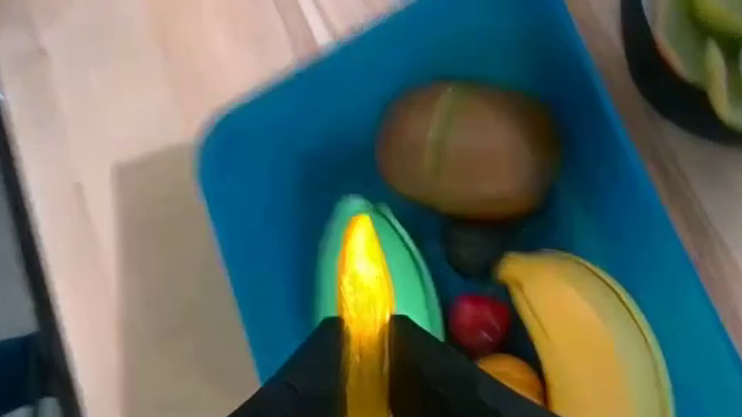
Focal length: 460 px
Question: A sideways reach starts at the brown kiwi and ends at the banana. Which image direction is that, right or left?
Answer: right

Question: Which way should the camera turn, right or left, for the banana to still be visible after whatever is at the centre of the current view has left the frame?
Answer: right

